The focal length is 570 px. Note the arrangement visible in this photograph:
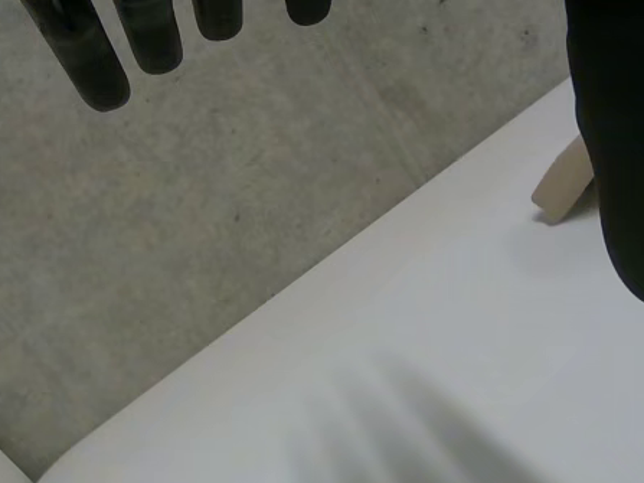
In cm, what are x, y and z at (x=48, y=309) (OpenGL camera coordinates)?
(-30.0, -7.4, -62.0)

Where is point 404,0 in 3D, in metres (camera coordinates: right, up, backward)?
(0.096, 0.282, -0.656)

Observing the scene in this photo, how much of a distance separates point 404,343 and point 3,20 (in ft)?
1.679

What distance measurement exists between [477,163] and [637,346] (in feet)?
1.322

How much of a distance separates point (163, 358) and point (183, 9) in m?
0.389

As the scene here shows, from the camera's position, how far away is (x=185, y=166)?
0.630 meters

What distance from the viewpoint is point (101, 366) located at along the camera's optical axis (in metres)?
0.642

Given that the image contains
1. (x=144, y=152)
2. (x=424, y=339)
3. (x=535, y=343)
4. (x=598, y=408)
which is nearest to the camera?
(x=598, y=408)

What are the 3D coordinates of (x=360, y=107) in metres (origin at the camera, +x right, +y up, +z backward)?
(0.046, 0.158, -0.664)

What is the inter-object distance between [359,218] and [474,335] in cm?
34.7

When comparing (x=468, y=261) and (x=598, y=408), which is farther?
(x=468, y=261)

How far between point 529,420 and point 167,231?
0.471 meters

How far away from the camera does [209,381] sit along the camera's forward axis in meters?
0.553

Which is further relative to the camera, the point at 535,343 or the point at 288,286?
the point at 288,286

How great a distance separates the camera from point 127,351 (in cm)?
64.6

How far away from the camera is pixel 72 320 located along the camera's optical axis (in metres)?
0.628

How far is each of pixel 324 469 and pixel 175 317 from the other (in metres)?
0.377

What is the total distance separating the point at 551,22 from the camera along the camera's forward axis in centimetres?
70.2

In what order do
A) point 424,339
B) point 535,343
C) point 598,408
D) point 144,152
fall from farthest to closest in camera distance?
point 144,152 > point 424,339 > point 535,343 > point 598,408

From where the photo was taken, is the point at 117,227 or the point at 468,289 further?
the point at 117,227

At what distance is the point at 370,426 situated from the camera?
0.328m

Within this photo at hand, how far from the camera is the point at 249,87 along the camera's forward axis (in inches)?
24.89

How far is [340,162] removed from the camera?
66.9cm
